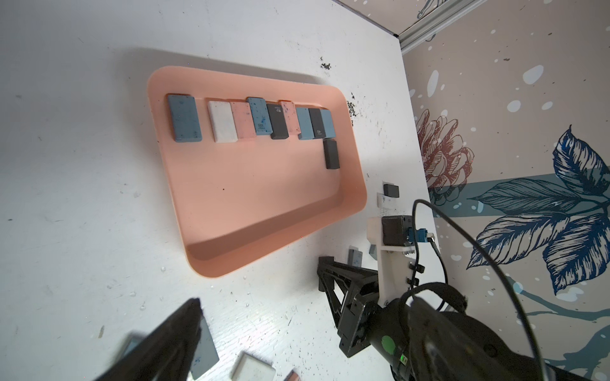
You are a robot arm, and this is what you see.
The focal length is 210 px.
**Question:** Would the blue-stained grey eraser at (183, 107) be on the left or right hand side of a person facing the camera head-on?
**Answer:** right

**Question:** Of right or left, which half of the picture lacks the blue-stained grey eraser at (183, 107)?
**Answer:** right

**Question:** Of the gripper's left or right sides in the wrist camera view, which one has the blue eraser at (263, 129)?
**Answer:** left

